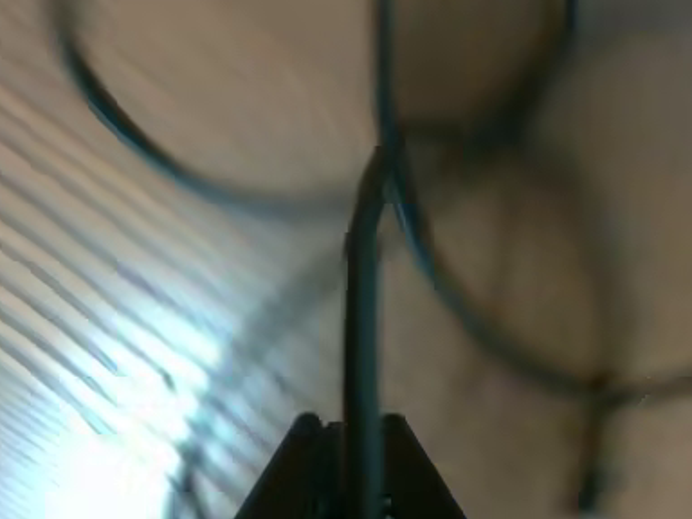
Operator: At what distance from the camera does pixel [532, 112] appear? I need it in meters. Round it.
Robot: 0.19 meters from the camera.
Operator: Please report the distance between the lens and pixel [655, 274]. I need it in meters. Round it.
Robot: Depth: 0.20 meters.
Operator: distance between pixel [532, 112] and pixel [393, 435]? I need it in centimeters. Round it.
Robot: ~14 centimeters
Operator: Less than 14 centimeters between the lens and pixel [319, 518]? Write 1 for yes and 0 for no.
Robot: 1
